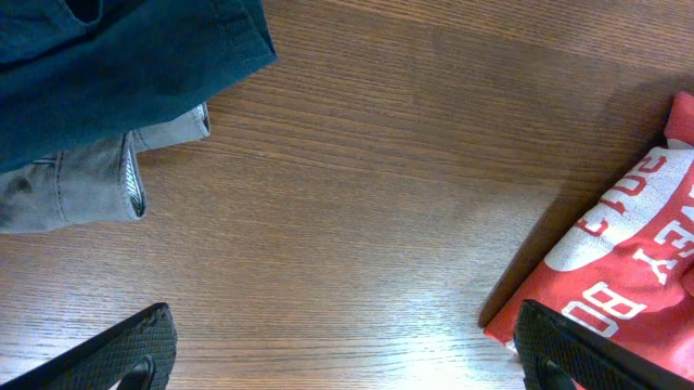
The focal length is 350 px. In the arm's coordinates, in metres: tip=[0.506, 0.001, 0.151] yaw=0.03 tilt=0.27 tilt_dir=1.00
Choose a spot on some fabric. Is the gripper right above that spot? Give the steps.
Fabric: pixel (613, 277)
Spot straight below the gripper: (310, 191)
Error right in the picture ≈ 0.229 m
Error up in the picture ≈ -0.066 m
Picture right, in the arm's axes = (cos(yaw), sin(yaw)) = (cos(0.03), sin(0.03)) = (1.000, 0.030)
Picture up, in the arm's axes = (-sin(yaw), cos(yaw)) = (-0.030, 1.000)
Move = error right * picture right + error up * picture up = 0.229 * (1.000, 0.030) + (-0.066) * (-0.030, 1.000) = (0.231, -0.059) m
New position = tip + move = (0.506, 0.001) + (0.231, -0.059) = (0.737, -0.058) m
Distance to move = sqrt(0.231^2 + (-0.059)^2) = 0.238 m
Lined up (within 0.02 m)? 0.238 >= 0.02, so no
